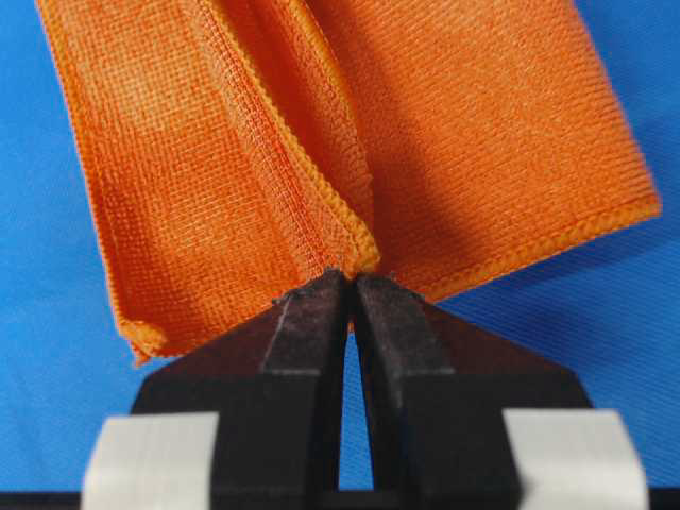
The estimated depth of the towel at pixel column 213, row 158 from the camera is 19.5cm.
Judging by eye, the point at column 98, row 366 is 21.0cm from the camera.
The camera is separated from the point at column 480, row 119 by 18.3cm.
The point at column 661, row 157 has a depth from the camera of 19.2cm.
